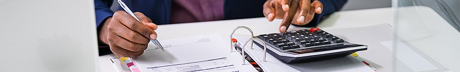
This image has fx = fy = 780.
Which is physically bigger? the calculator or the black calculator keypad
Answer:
the calculator
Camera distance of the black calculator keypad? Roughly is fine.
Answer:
4 ft
